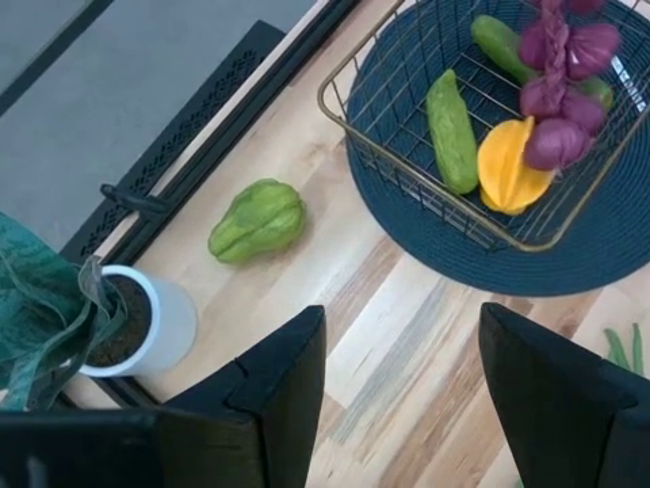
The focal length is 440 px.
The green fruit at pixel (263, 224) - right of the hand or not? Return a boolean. False
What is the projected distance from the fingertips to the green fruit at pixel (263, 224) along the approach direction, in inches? About 11.7 in.
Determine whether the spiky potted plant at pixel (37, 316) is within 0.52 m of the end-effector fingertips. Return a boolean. True
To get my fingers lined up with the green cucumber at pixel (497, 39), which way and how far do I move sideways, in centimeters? Right: 13.2 cm.
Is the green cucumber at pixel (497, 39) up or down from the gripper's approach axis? Up.
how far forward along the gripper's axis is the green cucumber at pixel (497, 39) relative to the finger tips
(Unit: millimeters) About 414 mm.
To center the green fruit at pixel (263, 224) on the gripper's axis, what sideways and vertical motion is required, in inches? Left: 4.1 in, down: 2.5 in.
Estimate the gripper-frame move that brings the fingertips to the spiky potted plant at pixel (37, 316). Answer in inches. Left: 9.3 in, down: 3.6 in, forward: 6.6 in.
